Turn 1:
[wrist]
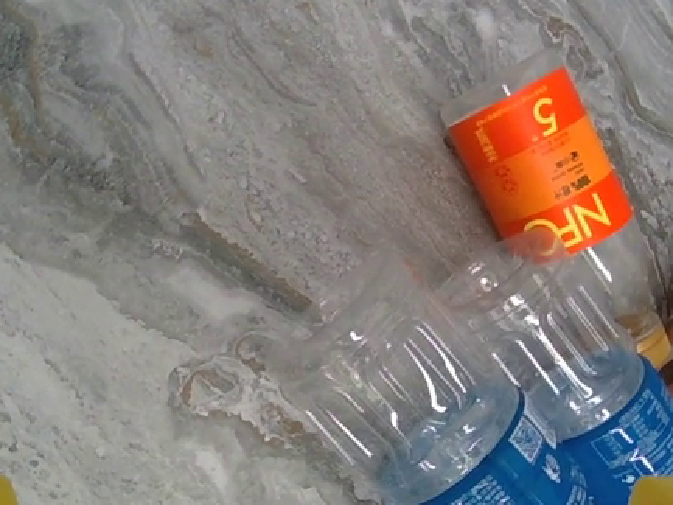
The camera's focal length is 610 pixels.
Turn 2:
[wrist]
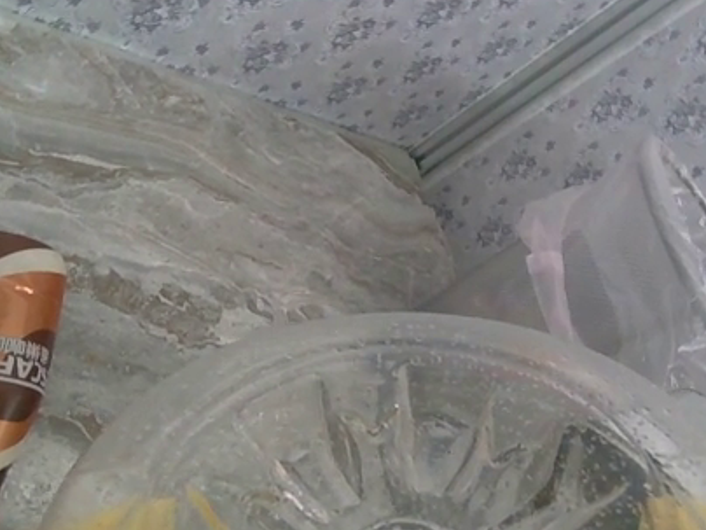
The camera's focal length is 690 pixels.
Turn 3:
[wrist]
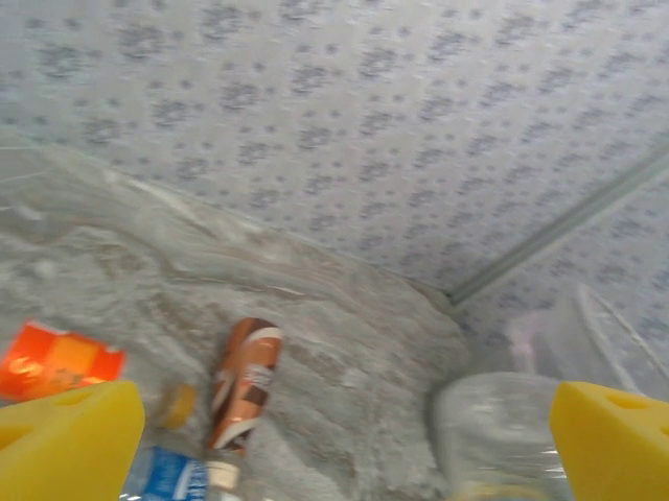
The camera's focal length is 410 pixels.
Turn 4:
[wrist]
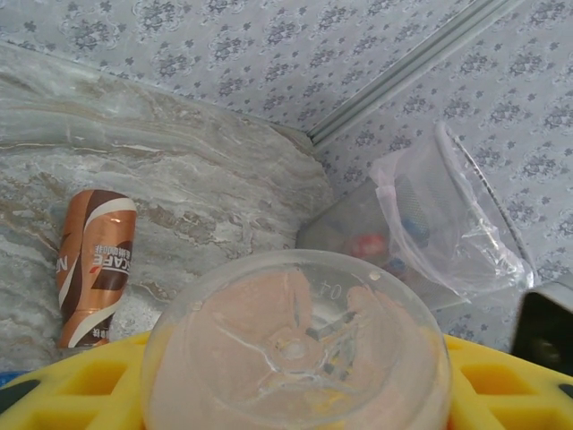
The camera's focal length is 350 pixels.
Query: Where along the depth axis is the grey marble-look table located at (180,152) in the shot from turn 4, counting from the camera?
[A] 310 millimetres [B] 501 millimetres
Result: [B]
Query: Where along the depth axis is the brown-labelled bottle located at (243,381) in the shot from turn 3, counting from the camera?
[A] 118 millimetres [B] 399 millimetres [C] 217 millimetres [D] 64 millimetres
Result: [B]
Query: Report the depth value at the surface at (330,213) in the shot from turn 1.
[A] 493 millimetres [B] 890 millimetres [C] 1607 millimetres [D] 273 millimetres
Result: [D]
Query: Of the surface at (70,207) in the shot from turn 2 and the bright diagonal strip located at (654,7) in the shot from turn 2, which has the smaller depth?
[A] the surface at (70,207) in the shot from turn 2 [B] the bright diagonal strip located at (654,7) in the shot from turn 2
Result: [A]
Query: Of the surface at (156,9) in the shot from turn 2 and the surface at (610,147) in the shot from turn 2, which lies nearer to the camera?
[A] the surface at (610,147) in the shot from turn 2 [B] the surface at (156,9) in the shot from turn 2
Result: [B]
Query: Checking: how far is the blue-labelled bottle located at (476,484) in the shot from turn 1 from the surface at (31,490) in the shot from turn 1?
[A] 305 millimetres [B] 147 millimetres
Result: [B]
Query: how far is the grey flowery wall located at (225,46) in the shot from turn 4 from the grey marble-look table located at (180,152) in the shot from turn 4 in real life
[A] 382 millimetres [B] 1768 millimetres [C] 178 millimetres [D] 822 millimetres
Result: [C]
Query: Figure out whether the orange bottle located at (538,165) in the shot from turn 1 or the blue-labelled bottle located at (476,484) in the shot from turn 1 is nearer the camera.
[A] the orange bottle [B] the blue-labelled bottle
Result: [B]
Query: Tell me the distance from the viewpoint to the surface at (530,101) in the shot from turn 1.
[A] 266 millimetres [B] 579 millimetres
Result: [A]
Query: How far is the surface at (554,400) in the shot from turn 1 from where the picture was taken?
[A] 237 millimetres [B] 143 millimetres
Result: [A]
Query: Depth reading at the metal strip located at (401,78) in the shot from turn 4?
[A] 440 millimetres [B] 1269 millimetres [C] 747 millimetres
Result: [C]
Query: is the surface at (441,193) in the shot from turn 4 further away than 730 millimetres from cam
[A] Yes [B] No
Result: [B]
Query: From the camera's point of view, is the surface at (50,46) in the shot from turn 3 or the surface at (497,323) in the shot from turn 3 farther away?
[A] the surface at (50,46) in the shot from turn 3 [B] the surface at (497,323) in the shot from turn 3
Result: [B]
